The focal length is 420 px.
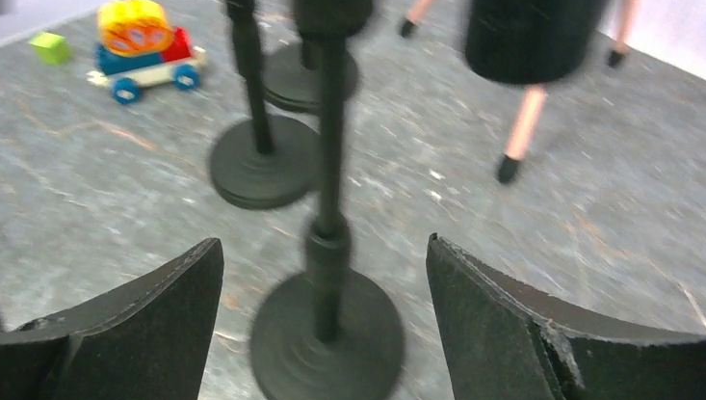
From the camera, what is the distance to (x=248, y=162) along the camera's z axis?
0.369 m

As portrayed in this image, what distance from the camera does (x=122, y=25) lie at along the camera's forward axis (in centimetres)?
38.3

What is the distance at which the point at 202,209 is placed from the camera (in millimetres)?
357

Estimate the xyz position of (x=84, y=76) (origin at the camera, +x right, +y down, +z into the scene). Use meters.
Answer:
(-0.308, -0.141, 0.456)

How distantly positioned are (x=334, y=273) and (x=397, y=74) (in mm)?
350

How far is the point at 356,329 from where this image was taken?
0.936 feet

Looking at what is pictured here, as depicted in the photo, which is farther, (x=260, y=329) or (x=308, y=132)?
(x=308, y=132)

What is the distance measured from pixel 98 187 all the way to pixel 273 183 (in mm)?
162

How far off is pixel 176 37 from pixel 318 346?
34.7cm

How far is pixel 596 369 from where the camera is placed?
0.058 m

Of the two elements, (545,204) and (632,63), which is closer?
(545,204)

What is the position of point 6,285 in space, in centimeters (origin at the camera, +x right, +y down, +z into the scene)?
(-26.8, 6.6, 30.4)

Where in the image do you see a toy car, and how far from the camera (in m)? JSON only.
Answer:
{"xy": [144, 46], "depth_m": 0.406}

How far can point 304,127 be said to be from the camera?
401 mm

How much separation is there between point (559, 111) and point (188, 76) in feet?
1.315

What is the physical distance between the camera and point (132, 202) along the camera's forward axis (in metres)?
0.356

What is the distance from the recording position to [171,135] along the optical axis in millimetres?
408

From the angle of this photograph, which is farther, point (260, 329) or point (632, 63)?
point (632, 63)
